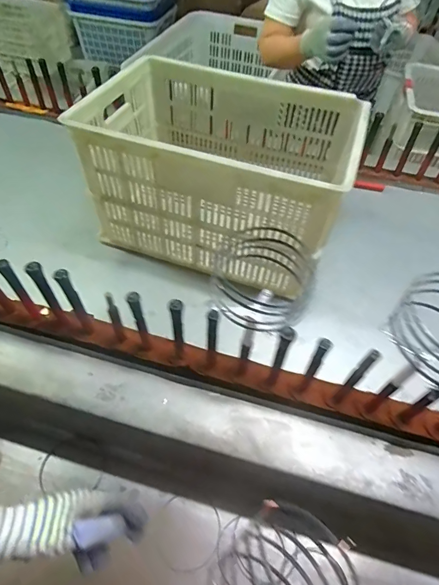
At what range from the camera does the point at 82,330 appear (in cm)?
62.0

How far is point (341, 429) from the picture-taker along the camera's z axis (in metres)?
0.574

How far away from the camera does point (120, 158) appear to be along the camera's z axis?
0.611 meters

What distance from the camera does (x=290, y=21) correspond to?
114.2cm

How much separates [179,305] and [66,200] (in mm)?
1271

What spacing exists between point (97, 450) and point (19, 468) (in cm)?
14.2

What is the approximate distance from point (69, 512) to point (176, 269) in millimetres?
484

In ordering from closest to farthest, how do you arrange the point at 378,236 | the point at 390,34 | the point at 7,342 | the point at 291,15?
the point at 7,342, the point at 378,236, the point at 390,34, the point at 291,15

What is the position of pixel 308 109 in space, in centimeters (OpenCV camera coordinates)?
(18.2, -37.4, 73.2)

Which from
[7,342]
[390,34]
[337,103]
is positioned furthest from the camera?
[390,34]

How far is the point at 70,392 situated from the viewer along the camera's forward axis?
1.948 feet

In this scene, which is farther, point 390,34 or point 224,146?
point 390,34

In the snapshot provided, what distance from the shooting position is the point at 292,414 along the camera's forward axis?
0.578 meters

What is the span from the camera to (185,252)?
2.442ft

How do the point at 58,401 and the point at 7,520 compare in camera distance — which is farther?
the point at 58,401

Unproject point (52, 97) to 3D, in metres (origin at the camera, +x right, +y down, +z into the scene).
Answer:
(-0.533, -0.624, 1.148)

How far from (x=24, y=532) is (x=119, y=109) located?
71.7 cm

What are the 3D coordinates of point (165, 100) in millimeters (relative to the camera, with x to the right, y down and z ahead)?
(-127, -456, 850)

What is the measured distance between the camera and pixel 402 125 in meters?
1.068

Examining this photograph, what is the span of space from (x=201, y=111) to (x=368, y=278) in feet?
1.782

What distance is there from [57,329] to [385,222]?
0.708 metres

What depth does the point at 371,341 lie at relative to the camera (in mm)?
805

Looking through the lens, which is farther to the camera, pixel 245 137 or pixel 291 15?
pixel 291 15
